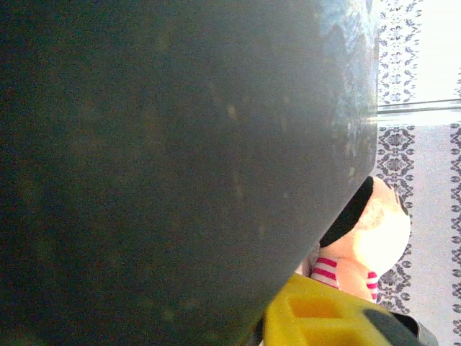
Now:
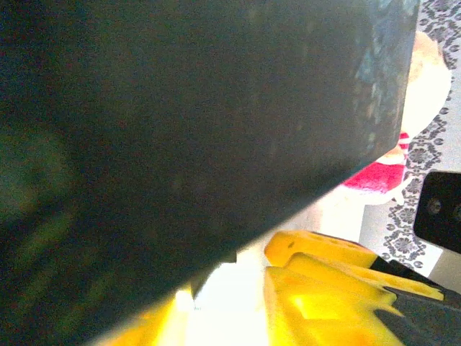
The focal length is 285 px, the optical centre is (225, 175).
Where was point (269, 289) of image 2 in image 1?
on the gripper
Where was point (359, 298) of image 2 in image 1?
on the gripper
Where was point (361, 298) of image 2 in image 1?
on the gripper
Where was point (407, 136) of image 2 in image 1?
[375, 275]
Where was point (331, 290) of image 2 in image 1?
on the gripper
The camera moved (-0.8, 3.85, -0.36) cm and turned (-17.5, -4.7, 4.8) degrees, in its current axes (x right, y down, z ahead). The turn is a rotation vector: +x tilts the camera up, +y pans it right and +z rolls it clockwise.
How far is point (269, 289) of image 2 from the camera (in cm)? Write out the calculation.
Same point in image 1: it moves with the camera, so can't triangulate
Depth by eye ≈ 7.5 cm
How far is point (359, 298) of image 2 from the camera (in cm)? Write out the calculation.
Same point in image 1: it moves with the camera, so can't triangulate
Depth by eye ≈ 6.8 cm
